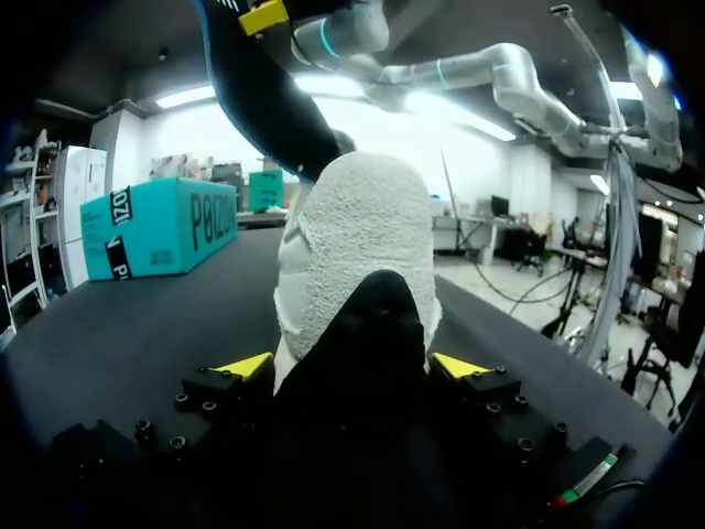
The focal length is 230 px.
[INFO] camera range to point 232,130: 2.46 meters
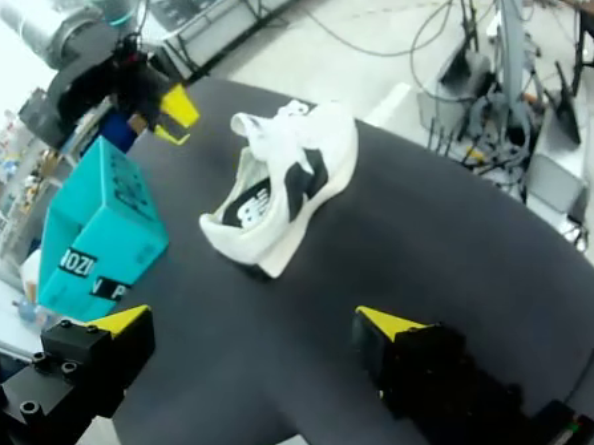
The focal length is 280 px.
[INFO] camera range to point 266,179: 0.36 meters
